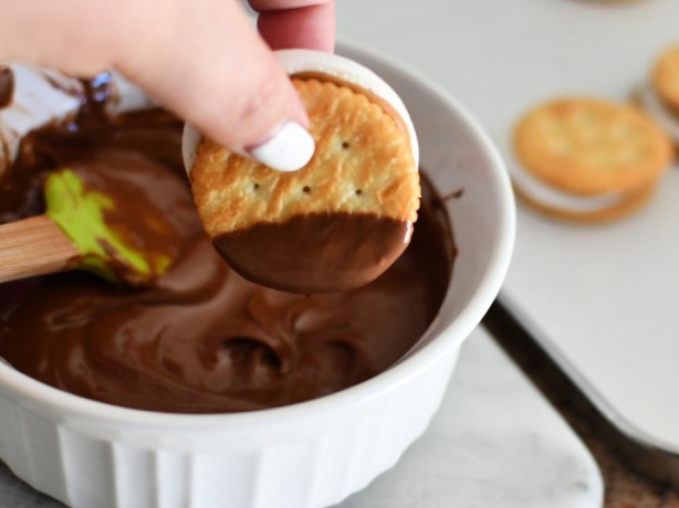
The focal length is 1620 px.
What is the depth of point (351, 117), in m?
0.341
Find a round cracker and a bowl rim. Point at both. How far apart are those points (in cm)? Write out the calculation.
Round cracker: at (327, 177), depth ≈ 34.4 cm
Bowl rim: at (262, 417), depth ≈ 31.3 cm
Difference in the image plane ≈ 4.9 cm
Depth difference = 34.4 - 31.3 = 3.1 cm
Distance = √(difference in the image plane² + depth difference²) = √(4.9² + 3.1²) = 5.8 cm
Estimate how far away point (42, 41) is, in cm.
29.2
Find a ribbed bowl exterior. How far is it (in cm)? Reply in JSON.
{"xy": [194, 469], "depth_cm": 32.5}
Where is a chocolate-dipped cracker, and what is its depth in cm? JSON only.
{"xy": [321, 194], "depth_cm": 34.4}
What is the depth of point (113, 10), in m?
0.290
